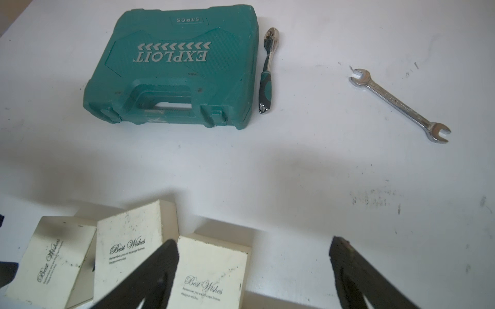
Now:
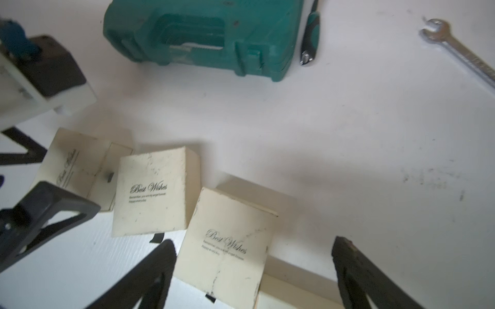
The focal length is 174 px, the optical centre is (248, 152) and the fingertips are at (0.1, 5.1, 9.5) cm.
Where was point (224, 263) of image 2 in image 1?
[203, 306]
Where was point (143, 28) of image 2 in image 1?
[120, 99]
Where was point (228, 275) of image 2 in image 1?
out of view
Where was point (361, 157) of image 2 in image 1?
[316, 187]
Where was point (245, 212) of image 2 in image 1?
[218, 253]
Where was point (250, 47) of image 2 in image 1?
[213, 108]
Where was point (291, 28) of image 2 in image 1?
[244, 91]
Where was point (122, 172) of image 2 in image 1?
[101, 235]
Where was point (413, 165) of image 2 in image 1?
[358, 188]
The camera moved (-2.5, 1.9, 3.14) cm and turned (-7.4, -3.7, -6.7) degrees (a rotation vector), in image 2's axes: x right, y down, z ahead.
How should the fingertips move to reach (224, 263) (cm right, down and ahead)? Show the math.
Match in image 1: (203, 306)
Lens distortion: small
With the camera's turn undone = (203, 306) rotated by (7.4, 3.7, 6.7) degrees = (204, 263)
Shift in x = 204 - 224 = -20 px
Pixels from centre = 204 - 248 = -44 px
Depth = (focal length * move right - pixels from centre * move ahead) / shift = (174 * (-2.5) - (-44) * 3.14) / (-20) = (-435 - (-138.16)) / (-20) = -296.84 / (-20) = 14.8 cm
Right of the camera ≈ -2.0 cm
Down from the camera ≈ 8.8 cm
From the fingertips = (right, down, depth) - fingertips = (-2.0, 8.8, 14.8) - (0.1, 5.1, 9.5) = (-2.1, 3.7, 5.3) cm
Would closing now pinch that exact spot? no
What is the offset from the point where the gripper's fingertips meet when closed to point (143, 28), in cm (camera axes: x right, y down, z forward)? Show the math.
Match in image 1: (120, 99)
Lens distortion: small, but non-square pixels can throw off triangulation
Estimated depth ≈ 21.0 cm
Right of the camera ≈ -12.7 cm
Down from the camera ≈ -14.1 cm
From the fingertips = (right, down, depth) - fingertips = (-12.7, -14.1, 21.0) - (0.1, 5.1, 9.5) = (-12.8, -19.2, 11.5) cm
Would closing now pinch that exact spot? no
